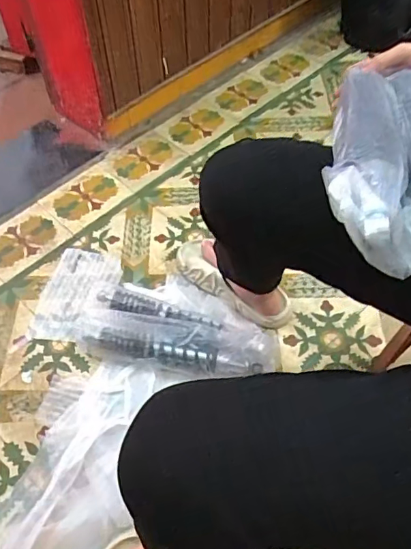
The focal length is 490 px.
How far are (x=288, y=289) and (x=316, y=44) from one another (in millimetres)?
987

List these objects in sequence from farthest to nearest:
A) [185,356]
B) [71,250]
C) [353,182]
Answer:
1. [71,250]
2. [185,356]
3. [353,182]

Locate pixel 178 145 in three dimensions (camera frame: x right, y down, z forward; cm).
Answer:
(-7.4, -34.3, 131.4)

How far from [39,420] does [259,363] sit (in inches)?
16.69

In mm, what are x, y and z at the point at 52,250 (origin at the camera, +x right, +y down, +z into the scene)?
(-356, -54, 1123)

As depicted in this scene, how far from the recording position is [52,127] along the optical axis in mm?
1299

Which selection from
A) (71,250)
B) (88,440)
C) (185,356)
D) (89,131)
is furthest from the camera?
(89,131)

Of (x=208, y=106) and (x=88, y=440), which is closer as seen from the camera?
(x=88, y=440)

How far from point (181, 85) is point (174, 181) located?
1.072ft

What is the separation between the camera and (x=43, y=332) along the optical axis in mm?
997

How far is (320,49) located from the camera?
5.330 ft

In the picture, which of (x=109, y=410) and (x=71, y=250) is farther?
(x=71, y=250)

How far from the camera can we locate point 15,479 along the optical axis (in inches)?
32.60

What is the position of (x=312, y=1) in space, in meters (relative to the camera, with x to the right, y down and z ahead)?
(0.337, -0.864, 1.605)

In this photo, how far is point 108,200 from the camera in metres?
1.216

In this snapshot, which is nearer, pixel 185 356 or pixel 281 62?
pixel 185 356

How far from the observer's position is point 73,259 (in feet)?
3.630

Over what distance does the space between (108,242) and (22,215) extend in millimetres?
235

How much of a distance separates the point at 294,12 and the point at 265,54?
0.160m

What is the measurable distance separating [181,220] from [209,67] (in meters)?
0.535

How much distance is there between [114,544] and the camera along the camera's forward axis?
2.445 feet

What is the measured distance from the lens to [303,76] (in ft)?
4.995

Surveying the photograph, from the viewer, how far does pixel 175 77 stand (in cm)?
136.9
